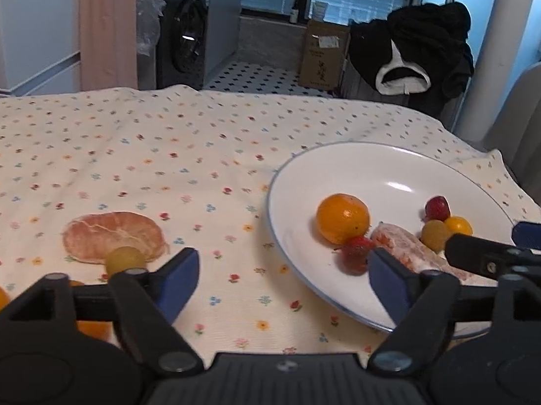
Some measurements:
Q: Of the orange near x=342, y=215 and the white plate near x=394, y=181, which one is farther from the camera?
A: The white plate sits farther back.
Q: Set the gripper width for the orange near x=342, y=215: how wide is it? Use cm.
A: I'd estimate 3.8 cm.
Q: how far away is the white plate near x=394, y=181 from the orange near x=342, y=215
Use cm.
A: Straight line: 9.8 cm.
